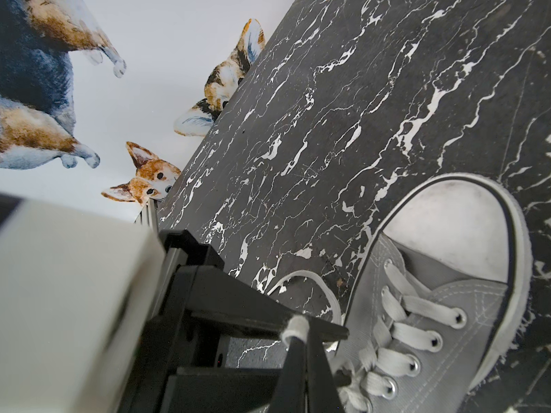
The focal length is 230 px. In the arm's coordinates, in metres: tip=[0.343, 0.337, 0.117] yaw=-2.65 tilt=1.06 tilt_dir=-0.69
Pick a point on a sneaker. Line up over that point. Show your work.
Sneaker: at (439, 294)
Spot straight below the gripper: (368, 341)
Gap right in the picture ≈ 0.042 m
Gap up in the picture ≈ 0.021 m
Picture right, in the arm's axes = (cos(yaw), sin(yaw)) = (cos(-2.65), sin(-2.65)) = (-0.882, -0.472)
Picture up, in the arm's axes = (-sin(yaw), cos(yaw)) = (0.472, -0.882)
Move = gap right × picture right + gap up × picture up = 0.042 × (-0.882, -0.472) + 0.021 × (0.472, -0.882) = (-0.027, -0.038) m
New position = tip + move = (0.343, 0.337) + (-0.027, -0.038) = (0.316, 0.299) m
Length of the move = √((-0.027)² + (-0.038)²) = 0.047 m
Lined up to begin with (within 0.02 m)? 0.047 ≥ 0.02, so no
